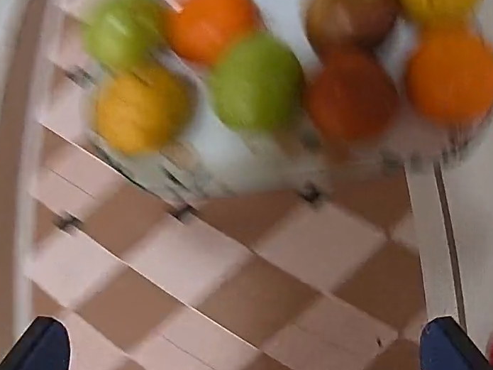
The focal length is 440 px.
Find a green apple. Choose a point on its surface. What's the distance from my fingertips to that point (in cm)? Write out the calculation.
Where the fingertips would meet: at (241, 306), depth ≈ 13.1 cm
Green apple: at (257, 81), depth ≈ 23.3 cm
Forward = object depth - fingertip depth = 23.3 - 13.1 = 10.2 cm
Right of the fingertips ≈ 0.8 cm
Down from the fingertips ≈ -9.6 cm
Total distance = √(forward² + right² + down²) = √(10.2² + 0.8² + (-9.6)²) = 14.0 cm
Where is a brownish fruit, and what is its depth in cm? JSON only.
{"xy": [355, 11], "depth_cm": 23.7}
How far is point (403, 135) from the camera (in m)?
0.257
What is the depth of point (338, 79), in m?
0.226
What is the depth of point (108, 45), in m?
0.249
